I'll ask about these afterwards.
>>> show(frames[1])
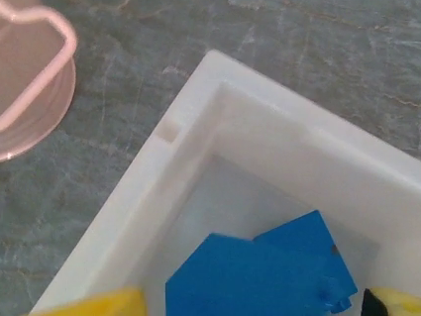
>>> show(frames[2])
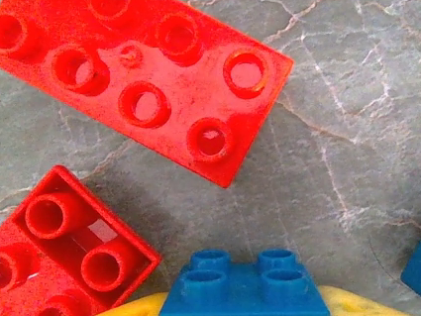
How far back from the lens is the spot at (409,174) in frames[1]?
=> 12.7 cm
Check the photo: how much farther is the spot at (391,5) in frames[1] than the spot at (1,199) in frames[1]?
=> 4.5 cm
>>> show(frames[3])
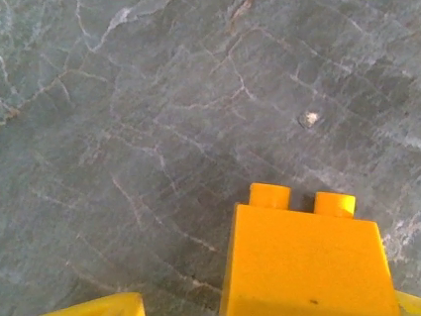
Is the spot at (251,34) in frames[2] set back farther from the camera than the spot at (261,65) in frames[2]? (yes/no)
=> yes
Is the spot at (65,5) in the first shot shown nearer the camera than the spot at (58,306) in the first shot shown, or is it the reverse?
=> the spot at (58,306) in the first shot shown
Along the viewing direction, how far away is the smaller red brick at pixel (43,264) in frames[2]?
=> 8.8 cm
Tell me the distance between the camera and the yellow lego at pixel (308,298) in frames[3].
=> 7.2 cm
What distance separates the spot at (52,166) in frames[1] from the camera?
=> 20.6 cm
